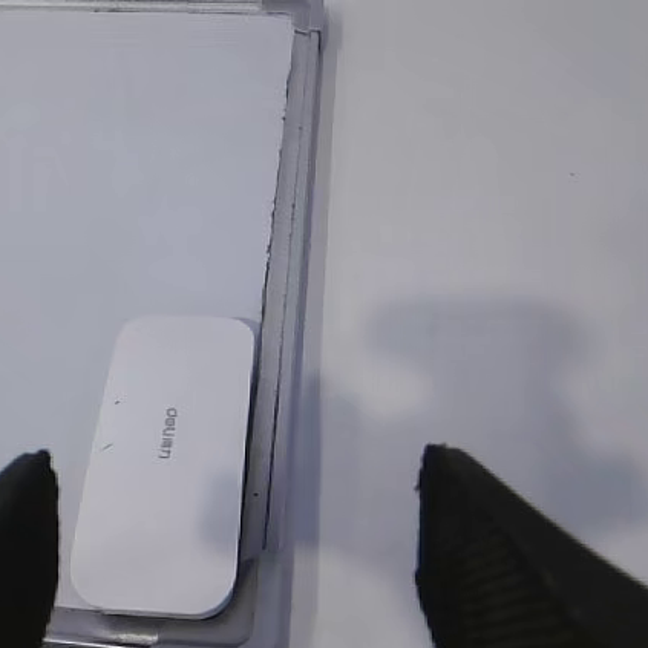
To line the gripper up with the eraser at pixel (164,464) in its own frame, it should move 2.4 centimeters to the left and 9.2 centimeters down.
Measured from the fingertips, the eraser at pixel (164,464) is 17.4 centimeters away.
